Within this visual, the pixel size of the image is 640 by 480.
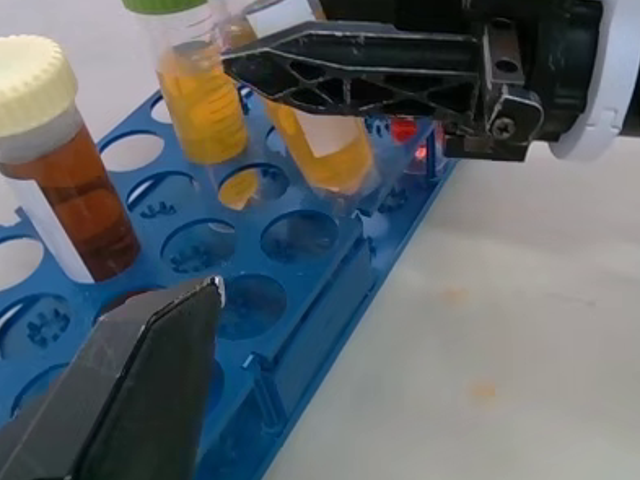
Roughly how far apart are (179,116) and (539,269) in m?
0.16

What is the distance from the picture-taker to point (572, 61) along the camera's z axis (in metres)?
0.18

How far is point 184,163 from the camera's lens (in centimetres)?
26.9

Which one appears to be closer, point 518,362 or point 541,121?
point 541,121

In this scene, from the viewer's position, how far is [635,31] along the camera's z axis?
16.6 centimetres

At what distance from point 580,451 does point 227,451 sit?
4.53 inches

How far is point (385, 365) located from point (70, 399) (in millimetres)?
182

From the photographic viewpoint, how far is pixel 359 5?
0.716ft

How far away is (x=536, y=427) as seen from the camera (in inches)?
8.28

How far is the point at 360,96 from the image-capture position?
19.6 centimetres

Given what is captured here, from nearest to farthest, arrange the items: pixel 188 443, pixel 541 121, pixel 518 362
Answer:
pixel 188 443, pixel 541 121, pixel 518 362

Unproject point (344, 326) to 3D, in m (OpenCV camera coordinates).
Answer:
(0.010, 0.033, 0.246)

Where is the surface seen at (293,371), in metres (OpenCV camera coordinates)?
(-0.009, 0.044, 0.216)

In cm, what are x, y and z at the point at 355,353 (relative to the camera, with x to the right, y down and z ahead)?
(1.4, 4.4, 24.6)

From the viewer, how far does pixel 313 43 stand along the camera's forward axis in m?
0.19

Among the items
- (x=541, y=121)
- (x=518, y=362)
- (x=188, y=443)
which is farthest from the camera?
(x=518, y=362)

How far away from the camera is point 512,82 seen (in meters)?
0.17

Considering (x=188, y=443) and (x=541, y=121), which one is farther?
(x=541, y=121)

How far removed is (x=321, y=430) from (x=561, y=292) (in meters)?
0.11

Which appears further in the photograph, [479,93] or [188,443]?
[479,93]

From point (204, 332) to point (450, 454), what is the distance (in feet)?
0.46

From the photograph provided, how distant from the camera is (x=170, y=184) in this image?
26.4 cm
